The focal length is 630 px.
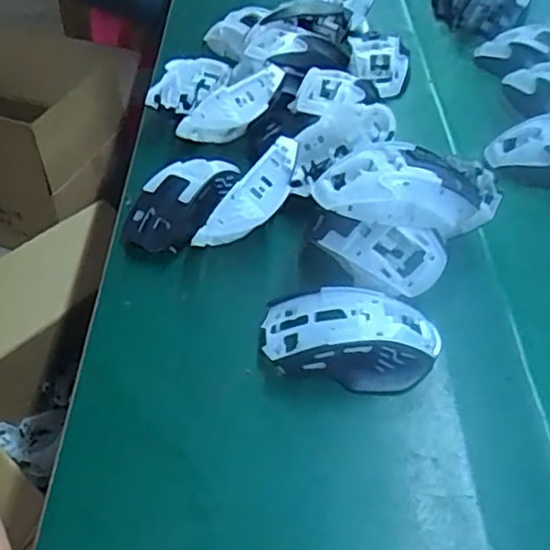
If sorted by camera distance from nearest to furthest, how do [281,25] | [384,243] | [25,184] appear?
[384,243] < [281,25] < [25,184]

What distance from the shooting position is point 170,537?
1.108 ft

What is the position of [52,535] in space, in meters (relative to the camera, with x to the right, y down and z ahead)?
(-0.129, 0.153, 0.340)

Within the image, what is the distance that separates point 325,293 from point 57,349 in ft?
2.74

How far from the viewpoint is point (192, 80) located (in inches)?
27.05

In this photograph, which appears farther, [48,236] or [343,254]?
[48,236]

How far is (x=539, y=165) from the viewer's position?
589mm

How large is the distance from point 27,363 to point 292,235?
2.591 ft

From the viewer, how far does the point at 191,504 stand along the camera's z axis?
1.160ft

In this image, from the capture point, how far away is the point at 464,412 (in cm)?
40.5

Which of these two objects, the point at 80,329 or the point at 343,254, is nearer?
the point at 343,254

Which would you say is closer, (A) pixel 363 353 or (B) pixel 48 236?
(A) pixel 363 353

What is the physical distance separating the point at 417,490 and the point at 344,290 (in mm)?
138

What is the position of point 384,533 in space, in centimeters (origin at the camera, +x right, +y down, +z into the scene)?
(6.0, 14.4, 34.6)

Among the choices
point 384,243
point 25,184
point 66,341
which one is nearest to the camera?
point 384,243

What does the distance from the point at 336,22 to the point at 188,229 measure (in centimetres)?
34.6

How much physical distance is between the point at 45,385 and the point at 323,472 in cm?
87.9

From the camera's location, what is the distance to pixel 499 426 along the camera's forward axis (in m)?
0.40

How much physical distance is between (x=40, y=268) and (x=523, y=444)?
1.00 m

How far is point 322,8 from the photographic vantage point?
71.9 cm

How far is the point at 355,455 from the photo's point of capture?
1.250ft

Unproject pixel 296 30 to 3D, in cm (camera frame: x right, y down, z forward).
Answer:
(1.7, -24.6, 67.5)

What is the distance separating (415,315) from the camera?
44.8 centimetres
